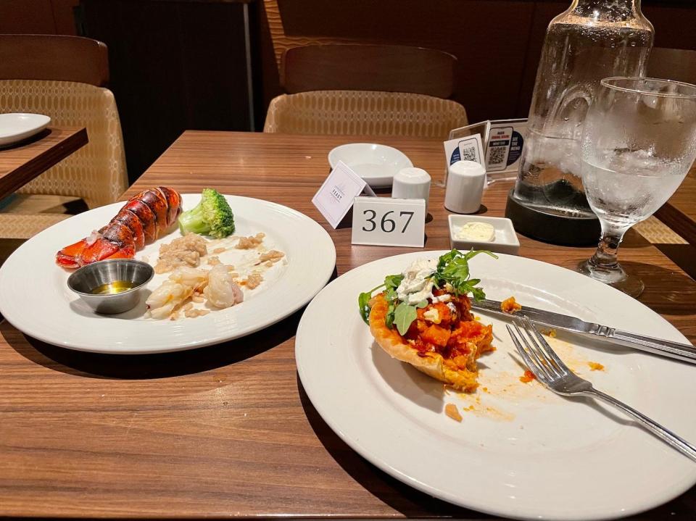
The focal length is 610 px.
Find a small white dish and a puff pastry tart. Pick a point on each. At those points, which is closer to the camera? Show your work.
Small white dish: pixel (371, 161), depth ≈ 73.1 cm
Puff pastry tart: pixel (430, 325), depth ≈ 39.2 cm
Comparison: 39.2 < 73.1
Closer to the camera: puff pastry tart
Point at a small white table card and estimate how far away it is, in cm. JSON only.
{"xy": [388, 222], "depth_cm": 54.0}
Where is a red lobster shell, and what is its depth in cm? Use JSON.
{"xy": [127, 228], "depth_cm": 53.3}
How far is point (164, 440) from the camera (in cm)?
35.3
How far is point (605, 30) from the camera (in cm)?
51.4
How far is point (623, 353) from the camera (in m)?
0.404
